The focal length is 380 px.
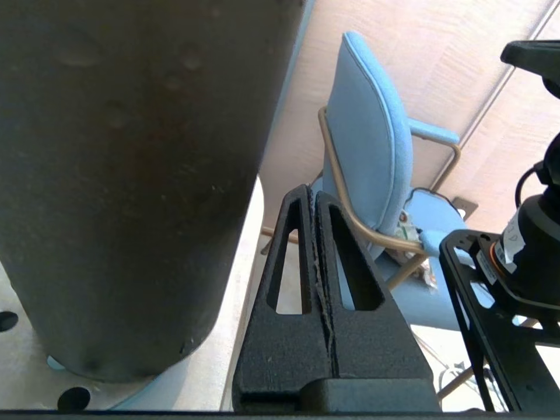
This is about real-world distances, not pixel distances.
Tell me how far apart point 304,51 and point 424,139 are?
1.419 feet

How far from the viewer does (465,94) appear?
3.555ft

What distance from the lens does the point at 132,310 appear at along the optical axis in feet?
0.31

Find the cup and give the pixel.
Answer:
(104, 175)

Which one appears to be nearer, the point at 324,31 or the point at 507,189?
the point at 324,31

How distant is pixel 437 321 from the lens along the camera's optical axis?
805mm

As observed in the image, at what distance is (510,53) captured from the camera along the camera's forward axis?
24.8cm

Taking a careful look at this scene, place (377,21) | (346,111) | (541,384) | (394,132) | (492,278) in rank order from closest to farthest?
(541,384), (492,278), (394,132), (346,111), (377,21)

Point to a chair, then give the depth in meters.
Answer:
(372, 151), 0.609 meters

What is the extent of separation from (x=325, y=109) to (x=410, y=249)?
1.557ft

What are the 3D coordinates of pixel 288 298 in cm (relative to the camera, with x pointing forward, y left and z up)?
(128.8, -2.7, -30.2)

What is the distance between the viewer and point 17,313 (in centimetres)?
12.1

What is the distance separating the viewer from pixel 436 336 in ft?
4.30

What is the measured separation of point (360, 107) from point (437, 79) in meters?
0.55

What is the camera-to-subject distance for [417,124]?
3.608 ft

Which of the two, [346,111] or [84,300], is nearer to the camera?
[84,300]

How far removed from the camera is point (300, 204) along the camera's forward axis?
11.6 centimetres

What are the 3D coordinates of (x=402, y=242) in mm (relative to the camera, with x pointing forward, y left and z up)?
(636, -204, -55)

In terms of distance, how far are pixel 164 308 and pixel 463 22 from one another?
1.13 m
